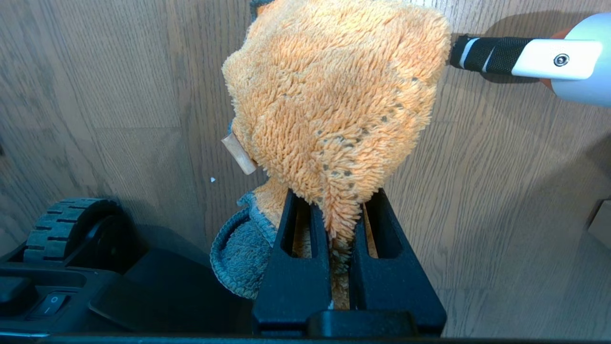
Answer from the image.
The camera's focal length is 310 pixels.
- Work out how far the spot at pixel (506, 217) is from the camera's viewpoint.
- 47.2 cm
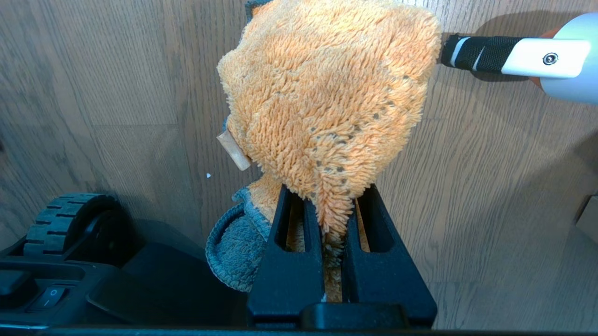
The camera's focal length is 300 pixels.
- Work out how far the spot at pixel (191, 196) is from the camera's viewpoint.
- 47.5 cm
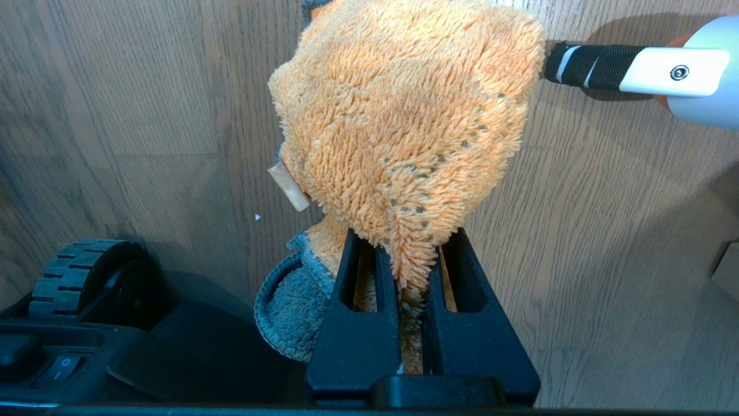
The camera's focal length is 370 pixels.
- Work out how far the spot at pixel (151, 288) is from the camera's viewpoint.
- 48.5 cm
